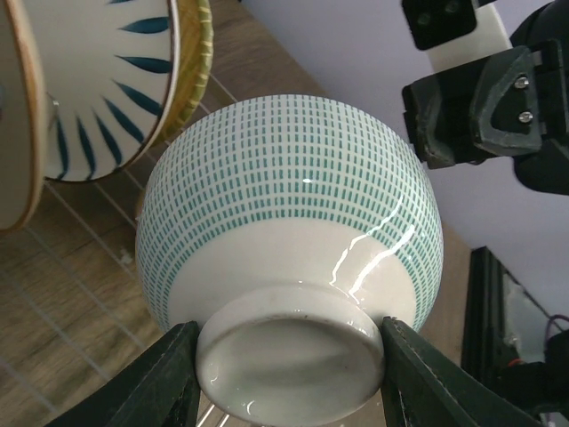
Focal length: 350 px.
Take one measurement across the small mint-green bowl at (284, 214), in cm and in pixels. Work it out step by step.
Actual span ≈ 8.1 cm
Opposite edges: (195, 320), (422, 169)
Span in the image = √((422 - 195)² + (320 - 169)²) = 273 px
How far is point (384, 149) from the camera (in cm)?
10.0
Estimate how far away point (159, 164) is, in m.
0.109
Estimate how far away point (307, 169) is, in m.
0.088
